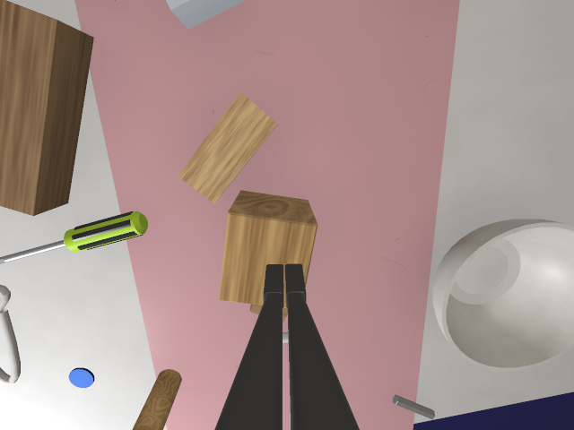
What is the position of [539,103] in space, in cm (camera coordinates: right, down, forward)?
(18.1, -8.0, 21.2)

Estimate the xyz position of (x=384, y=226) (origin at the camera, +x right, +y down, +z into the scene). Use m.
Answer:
(0.078, 0.009, 0.236)

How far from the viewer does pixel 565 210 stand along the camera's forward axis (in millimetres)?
236

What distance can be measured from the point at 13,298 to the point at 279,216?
245 millimetres

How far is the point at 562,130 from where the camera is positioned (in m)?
0.218

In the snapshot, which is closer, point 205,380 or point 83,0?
point 83,0

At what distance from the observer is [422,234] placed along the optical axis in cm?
23.8

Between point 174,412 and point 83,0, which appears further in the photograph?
point 174,412

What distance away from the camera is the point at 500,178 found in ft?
0.746

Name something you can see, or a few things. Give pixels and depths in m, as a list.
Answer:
- cylinder (159,401): 0.239 m
- coin (82,377): 0.269 m
- block (264,243): 0.171 m
- screwdriver (92,235): 0.212 m
- bowl (508,294): 0.249 m

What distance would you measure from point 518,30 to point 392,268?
18.8 cm

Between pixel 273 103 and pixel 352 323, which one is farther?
pixel 352 323

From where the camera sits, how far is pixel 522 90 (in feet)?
0.686

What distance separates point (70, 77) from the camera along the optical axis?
7.21 inches

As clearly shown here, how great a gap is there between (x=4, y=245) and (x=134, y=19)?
0.200m

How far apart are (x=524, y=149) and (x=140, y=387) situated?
38.3 cm

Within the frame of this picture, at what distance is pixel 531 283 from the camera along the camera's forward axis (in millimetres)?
241

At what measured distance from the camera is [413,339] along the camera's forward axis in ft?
0.880
